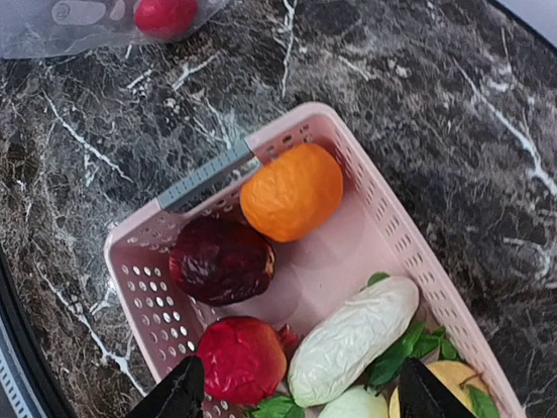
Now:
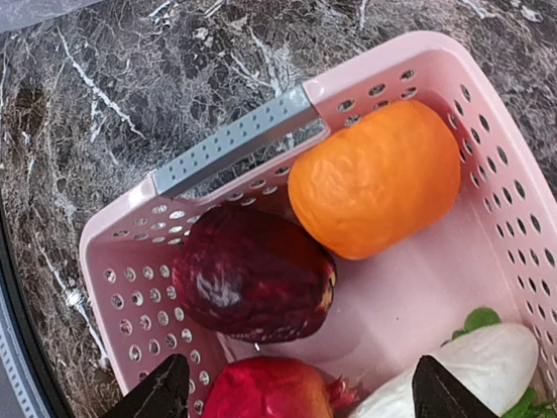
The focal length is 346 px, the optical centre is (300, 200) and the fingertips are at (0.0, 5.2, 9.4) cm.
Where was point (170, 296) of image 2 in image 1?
[162, 288]
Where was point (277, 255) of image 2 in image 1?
[237, 240]
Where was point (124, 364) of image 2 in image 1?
[139, 327]
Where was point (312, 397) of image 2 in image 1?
[267, 334]
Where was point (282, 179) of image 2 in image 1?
[235, 200]
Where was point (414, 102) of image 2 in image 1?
[308, 144]
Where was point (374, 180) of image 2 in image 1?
[286, 188]
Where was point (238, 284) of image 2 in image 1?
[214, 258]
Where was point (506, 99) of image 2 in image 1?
[382, 134]
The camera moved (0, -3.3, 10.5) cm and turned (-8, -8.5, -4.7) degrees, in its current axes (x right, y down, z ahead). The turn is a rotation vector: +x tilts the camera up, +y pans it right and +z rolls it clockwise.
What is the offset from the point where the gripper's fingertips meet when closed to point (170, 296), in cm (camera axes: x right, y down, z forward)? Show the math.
Same point in image 1: (162, 288)
Lens distortion: noticeable, but triangulation still works here
Without the rotation = (162, 288) rotated by (8, 8.5, 4.7) degrees = (217, 226)
Parallax in y = 226 - 296 = -70 px
Pixels from centre = 226 - 200 = 26 px
Depth = (focal length * move down - pixels from centre * move ahead) / parallax = (346 * (-3.3) - 26 * 10.5) / (-70) = (-1141.8 - 273) / (-70) = -1414.8 / (-70) = 20.2 cm
Right of the camera: about -8.2 cm
Down from the camera: about 6.0 cm
Offset = (right, down, depth) - fingertips = (-8.2, 6.0, 20.2) - (0.0, 5.2, 9.4) = (-8.2, 0.8, 10.8) cm
Is that point where the fingertips would close? no
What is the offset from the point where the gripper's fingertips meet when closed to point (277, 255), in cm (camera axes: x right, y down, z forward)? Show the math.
Same point in image 1: (237, 240)
Lens distortion: small
Without the rotation = (237, 240) rotated by (8, 8.5, 4.7) degrees = (288, 188)
Parallax in y = 188 - 255 = -67 px
Pixels from centre = 188 - 200 = -12 px
Depth = (focal length * move down - pixels from centre * move ahead) / parallax = (346 * (-3.3) - (-12) * 10.5) / (-67) = (-1141.8 - (-126)) / (-67) = -1015.8 / (-67) = 15.2 cm
Right of the camera = (x - centre x) * depth / focal length = (277 - 300) * 15.2 / 346 = -1.0 cm
Down from the camera = (y - centre y) * depth / focal length = (255 - 200) * 15.2 / 346 = 2.4 cm
Offset = (right, down, depth) - fingertips = (-1.0, 2.4, 15.2) - (0.0, 5.2, 9.4) = (-1.0, -2.8, 5.8) cm
Is that point where the fingertips would close? no
